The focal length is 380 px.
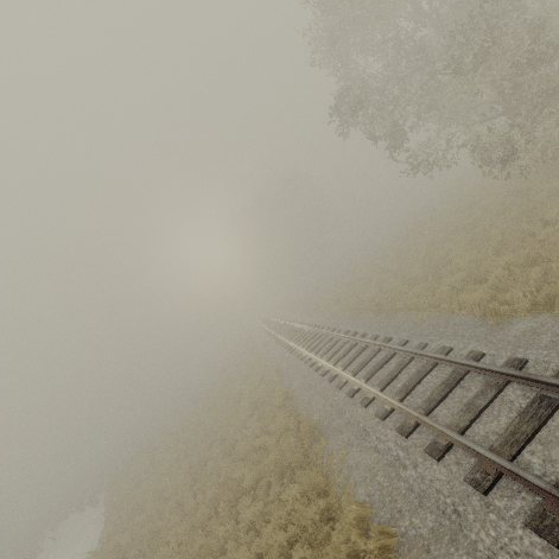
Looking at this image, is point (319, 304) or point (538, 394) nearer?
point (538, 394)

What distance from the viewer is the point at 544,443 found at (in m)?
5.34

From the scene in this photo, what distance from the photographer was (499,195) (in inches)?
764

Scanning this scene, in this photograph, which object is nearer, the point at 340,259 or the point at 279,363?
the point at 279,363

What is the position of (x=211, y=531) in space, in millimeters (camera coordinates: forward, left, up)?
(11678, 1936, -7274)

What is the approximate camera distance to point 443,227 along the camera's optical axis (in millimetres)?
24089

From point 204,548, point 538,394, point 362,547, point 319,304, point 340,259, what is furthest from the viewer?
point 340,259

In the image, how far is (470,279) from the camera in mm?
12913

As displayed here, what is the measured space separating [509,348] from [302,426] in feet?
19.9

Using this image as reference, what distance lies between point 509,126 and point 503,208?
375 cm

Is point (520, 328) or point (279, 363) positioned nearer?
point (520, 328)

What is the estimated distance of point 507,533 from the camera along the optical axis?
4.75 metres

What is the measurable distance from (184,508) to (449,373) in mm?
11770

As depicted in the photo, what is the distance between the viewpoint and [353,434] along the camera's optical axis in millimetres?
9897

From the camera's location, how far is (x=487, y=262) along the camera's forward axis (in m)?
12.9

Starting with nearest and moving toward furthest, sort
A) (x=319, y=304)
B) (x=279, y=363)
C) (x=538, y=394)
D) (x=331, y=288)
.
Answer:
1. (x=538, y=394)
2. (x=279, y=363)
3. (x=319, y=304)
4. (x=331, y=288)

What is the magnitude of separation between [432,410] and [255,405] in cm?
1424

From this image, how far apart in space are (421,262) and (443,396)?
1359 cm
